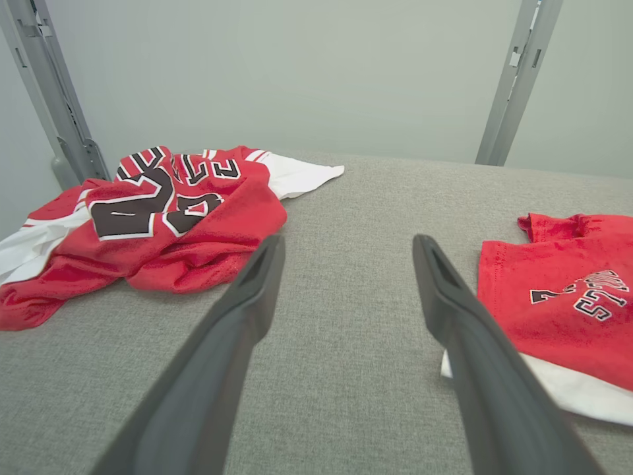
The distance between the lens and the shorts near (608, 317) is 18.9 cm.
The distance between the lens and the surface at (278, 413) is 18.6 cm.
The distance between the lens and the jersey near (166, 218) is 23.4 cm.
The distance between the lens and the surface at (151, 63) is 70.5 cm.
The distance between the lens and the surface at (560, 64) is 59.6 cm.
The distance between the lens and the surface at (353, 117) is 71.8 cm.
